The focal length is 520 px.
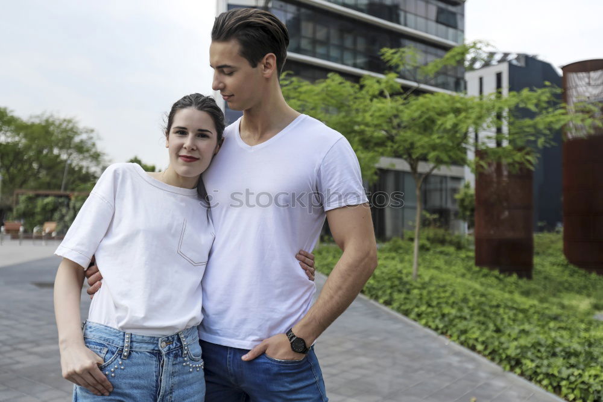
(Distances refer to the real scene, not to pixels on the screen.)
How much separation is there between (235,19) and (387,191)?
27.1 m

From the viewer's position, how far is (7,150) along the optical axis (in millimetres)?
32562

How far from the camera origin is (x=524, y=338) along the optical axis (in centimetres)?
555

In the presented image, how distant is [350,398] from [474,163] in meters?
8.83

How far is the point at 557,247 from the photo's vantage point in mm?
20531

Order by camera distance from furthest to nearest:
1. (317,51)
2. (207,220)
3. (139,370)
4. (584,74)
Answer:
(317,51)
(584,74)
(207,220)
(139,370)

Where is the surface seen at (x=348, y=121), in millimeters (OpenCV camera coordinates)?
(1042, -1745, 11383)

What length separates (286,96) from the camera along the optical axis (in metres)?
12.9

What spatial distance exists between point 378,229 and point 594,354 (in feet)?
79.1

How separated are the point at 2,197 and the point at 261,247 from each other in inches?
1436

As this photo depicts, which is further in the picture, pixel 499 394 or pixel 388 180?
pixel 388 180

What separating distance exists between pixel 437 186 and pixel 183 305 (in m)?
31.1

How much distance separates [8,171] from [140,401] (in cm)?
3733

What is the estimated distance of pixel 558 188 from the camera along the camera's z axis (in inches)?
1704

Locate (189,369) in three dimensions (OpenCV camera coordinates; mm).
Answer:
(-341, 510, 1569)

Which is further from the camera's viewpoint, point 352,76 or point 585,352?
point 352,76

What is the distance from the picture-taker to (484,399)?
170 inches

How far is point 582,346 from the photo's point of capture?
5340 millimetres

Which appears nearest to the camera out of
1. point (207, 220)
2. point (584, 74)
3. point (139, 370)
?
point (139, 370)

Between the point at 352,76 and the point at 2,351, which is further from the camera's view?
the point at 352,76

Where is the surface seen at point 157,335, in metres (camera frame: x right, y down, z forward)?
(-0.42, 0.39, 1.52)

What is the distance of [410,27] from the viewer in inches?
1199

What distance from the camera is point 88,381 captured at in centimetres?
142
